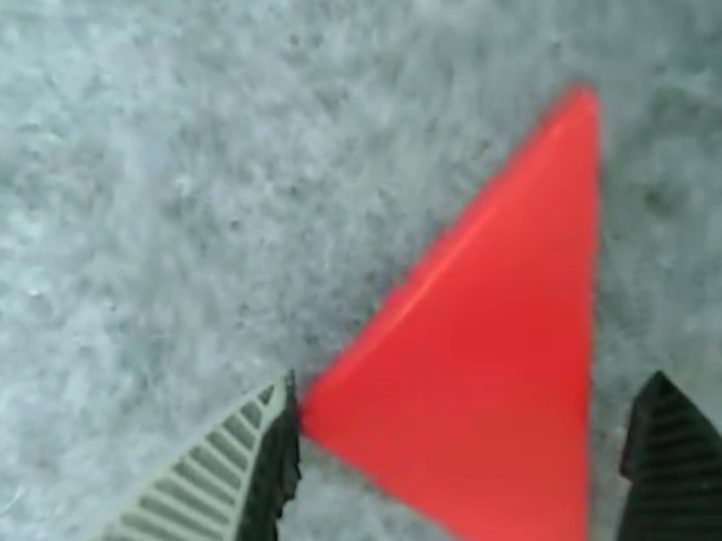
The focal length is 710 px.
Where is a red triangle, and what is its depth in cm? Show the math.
Location: (457, 398)
Edge pixels: (354, 343), (588, 350)
Size in pixels = sqrt((588 - 354)^2 + (350 - 343)^2) = 234 px
Real size: about 3.3 cm
Depth = focal length * real size / size in pixels = 710 * 3.3 / 234 = 10.0 cm
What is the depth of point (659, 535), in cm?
8.3
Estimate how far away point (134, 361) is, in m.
0.108
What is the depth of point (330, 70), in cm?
9.2
